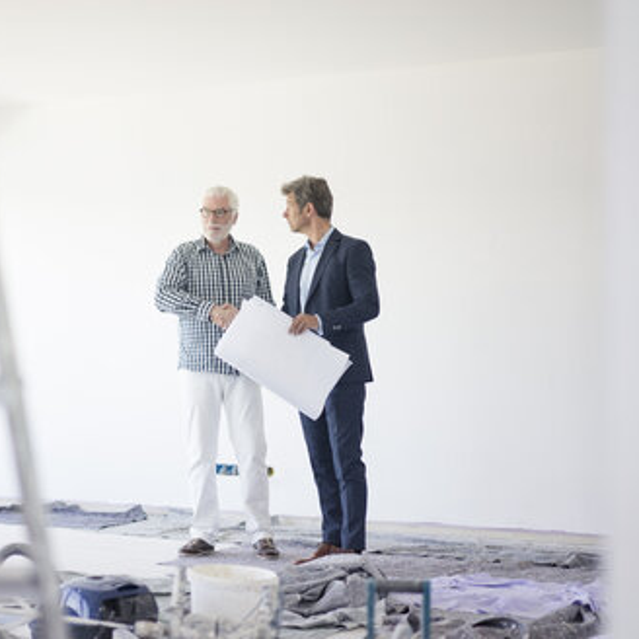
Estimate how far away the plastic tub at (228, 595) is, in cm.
228.3
